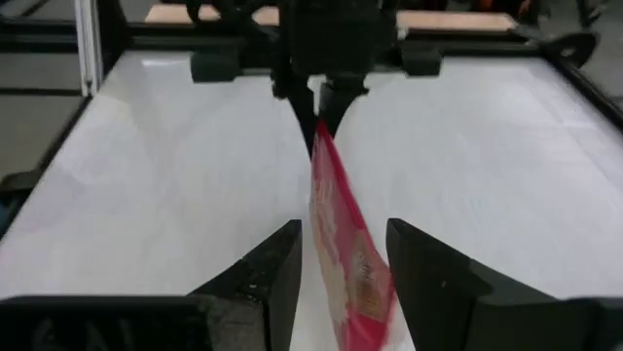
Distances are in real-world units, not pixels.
Query: I'd like to know the distance between the spot at 391,172 and the spot at 473,208.
Result: Best guess: 9.2 centimetres.
Query: Am I right that the spot at 473,208 is closer to the camera than the spot at 586,150, or not? (Y/N)
Result: Y
Query: Depth estimate for the spot at 109,56, please.
Result: 46.1 centimetres, roughly.
Query: What is the distance between the spot at 165,214 and the spot at 109,56, measured point to point?
Result: It comes to 31.1 centimetres.
Query: Give me the range from the camera to the spot at 391,172.
Result: Looks like 35.4 centimetres.
Query: Tell me the distance between the camera and the spot at 165,214.
Result: Maybe 30.2 centimetres.
Query: Camera-to-spot at 516,261 range?
Result: Depth: 29.0 centimetres.
